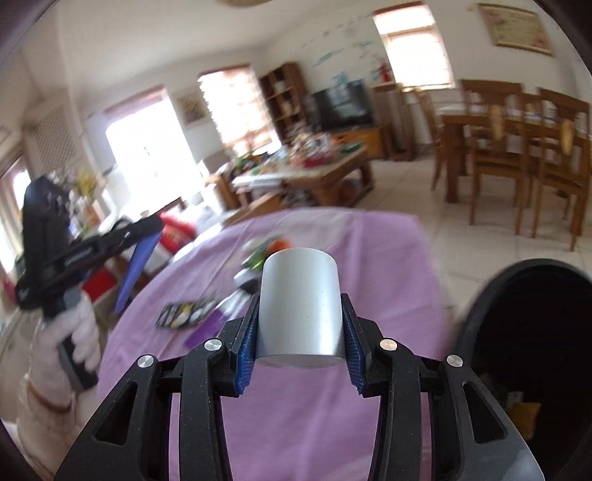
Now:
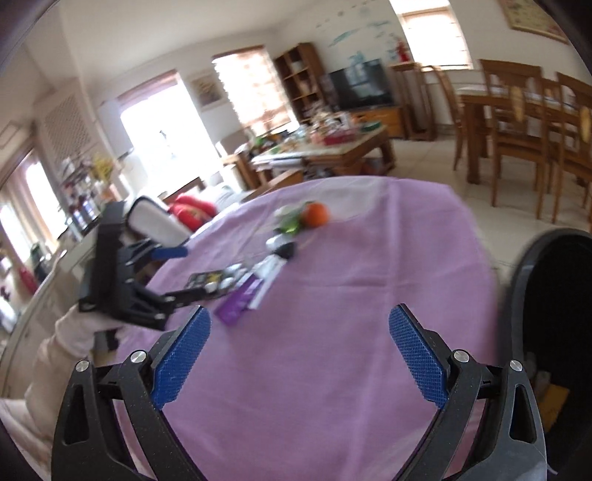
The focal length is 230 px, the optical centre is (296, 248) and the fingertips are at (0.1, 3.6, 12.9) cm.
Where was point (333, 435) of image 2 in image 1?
[282, 459]
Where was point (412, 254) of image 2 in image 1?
[369, 293]
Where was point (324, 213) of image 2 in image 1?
[288, 249]
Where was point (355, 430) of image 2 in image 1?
[302, 455]
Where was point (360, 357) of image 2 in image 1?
[311, 391]
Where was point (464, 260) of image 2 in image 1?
[417, 300]
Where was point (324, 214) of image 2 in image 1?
[288, 250]
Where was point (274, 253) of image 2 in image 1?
[240, 288]
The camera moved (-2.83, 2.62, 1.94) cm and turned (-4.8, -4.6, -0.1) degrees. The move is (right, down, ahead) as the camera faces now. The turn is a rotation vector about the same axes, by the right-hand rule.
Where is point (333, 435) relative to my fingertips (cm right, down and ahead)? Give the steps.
In image 1: (282, 459)
Lens distortion: too large to triangulate
Estimated depth ≈ 13.6 cm
Right of the camera ≈ 3.0 cm
Down from the camera ≈ 14.9 cm
Offset = (right, down, depth) - fingertips = (3.0, 14.9, 13.6) - (0.1, 3.6, 12.9) = (2.9, 11.3, 0.7) cm
Would closing now pinch that exact spot? no
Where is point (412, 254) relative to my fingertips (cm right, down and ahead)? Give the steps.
In image 1: (369, 293)
Lens distortion: too large to triangulate
Estimated depth ≈ 25.5 cm
Right of the camera ≈ 14.2 cm
Down from the camera ≈ 0.7 cm
Offset = (right, down, depth) - fingertips = (14.2, 0.7, 25.5) - (0.1, 3.6, 12.9) = (14.1, -2.9, 12.6) cm
Would closing now pinch that exact spot? no
